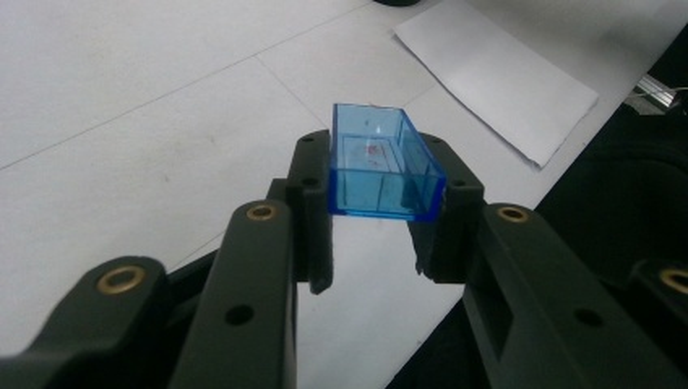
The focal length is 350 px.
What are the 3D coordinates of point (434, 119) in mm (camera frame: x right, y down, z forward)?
(62, -52, 243)

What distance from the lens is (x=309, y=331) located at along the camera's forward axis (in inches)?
6.52

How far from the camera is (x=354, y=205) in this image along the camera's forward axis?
0.305 feet

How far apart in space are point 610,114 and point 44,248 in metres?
0.39

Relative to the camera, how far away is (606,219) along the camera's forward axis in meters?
0.24

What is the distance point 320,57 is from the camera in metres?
0.25

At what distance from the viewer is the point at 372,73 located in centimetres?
25.2

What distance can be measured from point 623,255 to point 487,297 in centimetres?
20.9

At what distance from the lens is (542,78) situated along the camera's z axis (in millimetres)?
286

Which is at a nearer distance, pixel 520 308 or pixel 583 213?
pixel 520 308

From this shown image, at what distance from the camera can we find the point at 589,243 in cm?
23.0

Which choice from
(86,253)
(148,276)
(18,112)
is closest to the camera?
(148,276)

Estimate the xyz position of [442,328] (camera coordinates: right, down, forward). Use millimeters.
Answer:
(51, 69, 182)

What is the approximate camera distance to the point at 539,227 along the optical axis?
7.7cm

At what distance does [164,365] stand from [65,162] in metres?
0.17

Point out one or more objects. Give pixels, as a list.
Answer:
- clear blue rectangular cap (382, 183)

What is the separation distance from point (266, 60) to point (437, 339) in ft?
0.66

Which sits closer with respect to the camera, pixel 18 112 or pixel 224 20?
pixel 18 112
